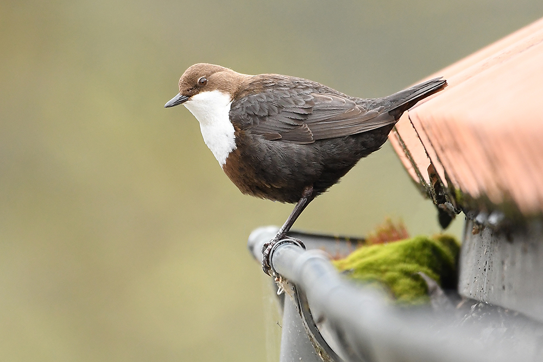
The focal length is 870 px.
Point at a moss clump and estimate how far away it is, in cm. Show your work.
Pixel: (405, 265)
Opposite edges: (338, 268), (456, 263)
Apparent size = sqrt((456 - 338)^2 + (268 - 263)^2) = 118 px
Actual size: about 6.7 cm
Depth = focal length * actual size / apparent size = 870 * 6.7 / 118 = 49.4 cm
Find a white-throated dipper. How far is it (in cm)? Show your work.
Pixel: (288, 130)
Opposite edges: (166, 106), (385, 137)
Apparent size = sqrt((385 - 166)^2 + (137 - 106)^2) = 221 px
Actual size: about 15.0 cm
Depth = focal length * actual size / apparent size = 870 * 15.0 / 221 = 59.0 cm
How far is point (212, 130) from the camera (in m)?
0.609
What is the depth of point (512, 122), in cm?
34.4
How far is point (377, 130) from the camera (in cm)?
56.3
